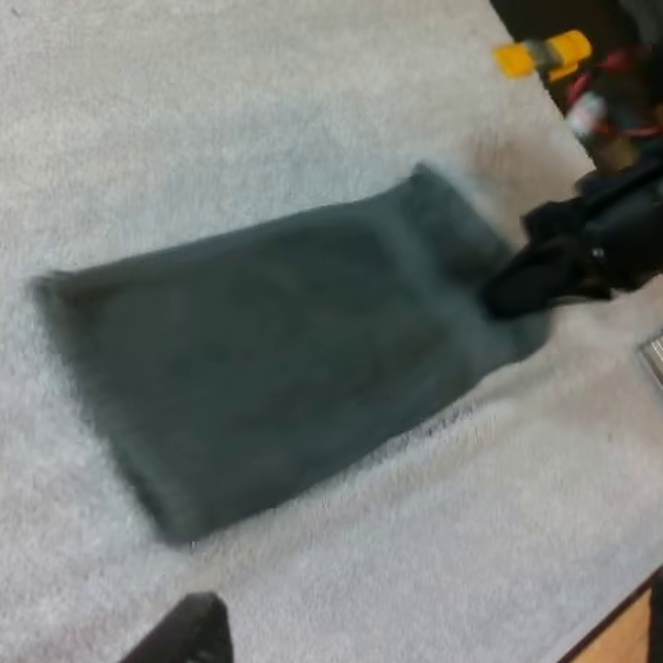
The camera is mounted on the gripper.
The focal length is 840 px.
Planning a pinch grasp on the cloth located at (243, 362): how wide is it, in cm? Reply in plain English.
Looks like 14.2 cm.
From this vantage point, how far off is the cloth located at (243, 362), in cm? Reply in plain English.
I'd estimate 44.1 cm.
